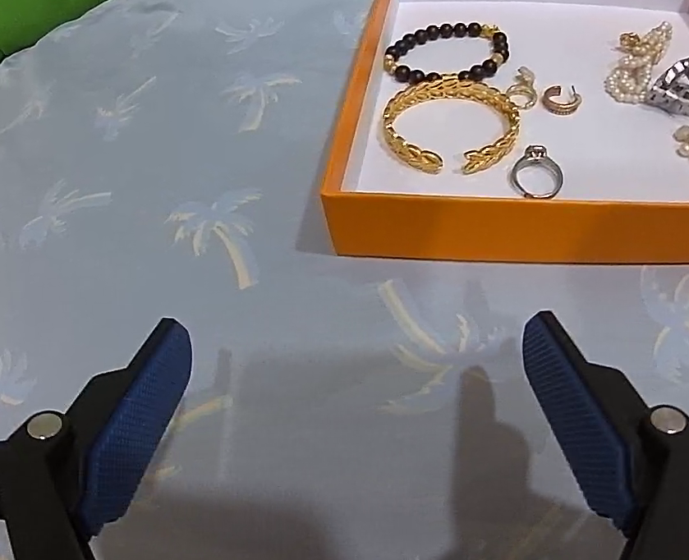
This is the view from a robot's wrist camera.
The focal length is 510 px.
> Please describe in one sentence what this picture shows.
An open gripper is positioned over a pale blue cloth printed with palm trees, near a shallow orange box with a white interior that contains assorted jewellery.
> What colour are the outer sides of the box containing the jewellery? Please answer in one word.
Orange
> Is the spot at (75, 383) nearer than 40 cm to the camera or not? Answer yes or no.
yes
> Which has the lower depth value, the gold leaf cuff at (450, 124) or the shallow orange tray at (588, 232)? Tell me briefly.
Should be the shallow orange tray.
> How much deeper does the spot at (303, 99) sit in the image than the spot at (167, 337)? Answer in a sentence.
The spot at (303, 99) sits 14.2 cm further back.
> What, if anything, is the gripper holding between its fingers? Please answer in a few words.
Nothing; it is empty.
